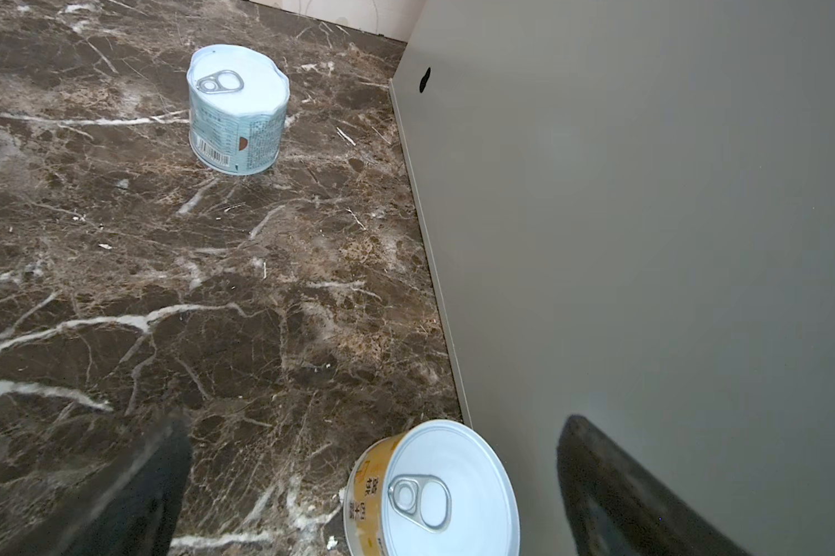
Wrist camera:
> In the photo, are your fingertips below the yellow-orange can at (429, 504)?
no
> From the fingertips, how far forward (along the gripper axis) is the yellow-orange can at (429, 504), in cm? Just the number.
4.5
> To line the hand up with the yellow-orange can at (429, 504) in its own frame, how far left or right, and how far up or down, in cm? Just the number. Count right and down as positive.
(+3.0, +10.6)
